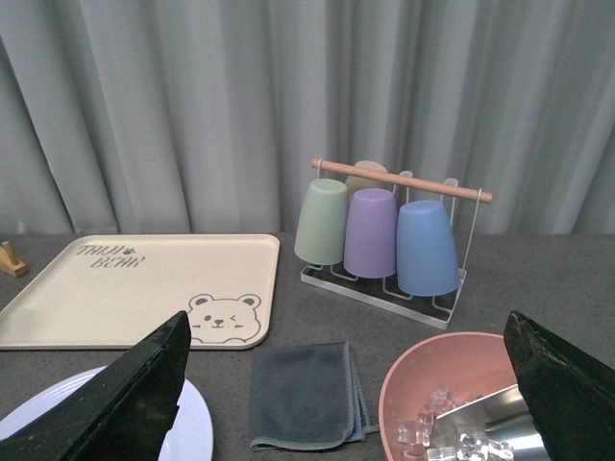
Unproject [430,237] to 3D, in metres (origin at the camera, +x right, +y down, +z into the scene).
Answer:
(0.148, 0.003, 0.465)

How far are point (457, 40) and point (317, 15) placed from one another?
0.220 meters

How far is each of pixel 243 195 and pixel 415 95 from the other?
35.3 cm

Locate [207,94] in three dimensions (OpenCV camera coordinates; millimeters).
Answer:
(-162, -226, 613)

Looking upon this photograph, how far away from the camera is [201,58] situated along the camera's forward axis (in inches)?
22.97

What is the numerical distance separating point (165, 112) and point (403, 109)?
0.405m

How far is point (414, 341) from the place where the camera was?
49.8cm

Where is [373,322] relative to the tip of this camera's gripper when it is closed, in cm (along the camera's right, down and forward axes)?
(8.3, 9.8, 43.0)

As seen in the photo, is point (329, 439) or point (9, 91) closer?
point (329, 439)

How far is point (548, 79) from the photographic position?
60.6 centimetres

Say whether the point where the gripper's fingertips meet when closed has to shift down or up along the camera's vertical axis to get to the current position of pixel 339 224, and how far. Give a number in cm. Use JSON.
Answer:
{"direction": "up", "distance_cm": 3.8}

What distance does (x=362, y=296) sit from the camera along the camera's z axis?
1.856 feet

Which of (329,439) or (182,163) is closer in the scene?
(329,439)

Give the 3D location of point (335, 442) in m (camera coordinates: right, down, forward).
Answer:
(0.027, 0.202, 0.371)

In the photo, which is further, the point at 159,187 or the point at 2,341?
the point at 159,187

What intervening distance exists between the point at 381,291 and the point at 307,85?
1.145 ft

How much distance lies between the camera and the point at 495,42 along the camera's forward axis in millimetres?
610

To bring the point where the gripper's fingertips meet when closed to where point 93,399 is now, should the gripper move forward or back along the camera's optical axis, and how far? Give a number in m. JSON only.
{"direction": "back", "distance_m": 0.032}

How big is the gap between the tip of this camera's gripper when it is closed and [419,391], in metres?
0.318

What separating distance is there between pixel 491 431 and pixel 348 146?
0.512m

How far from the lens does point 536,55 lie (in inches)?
23.08

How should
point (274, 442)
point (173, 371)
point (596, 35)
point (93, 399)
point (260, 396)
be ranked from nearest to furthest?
point (93, 399)
point (173, 371)
point (274, 442)
point (260, 396)
point (596, 35)

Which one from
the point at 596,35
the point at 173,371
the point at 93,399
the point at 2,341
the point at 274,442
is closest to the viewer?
the point at 93,399

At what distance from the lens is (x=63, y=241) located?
2.396 ft

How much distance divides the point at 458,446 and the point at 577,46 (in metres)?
0.626

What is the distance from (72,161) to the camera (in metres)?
0.660

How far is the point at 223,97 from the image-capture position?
0.610 m
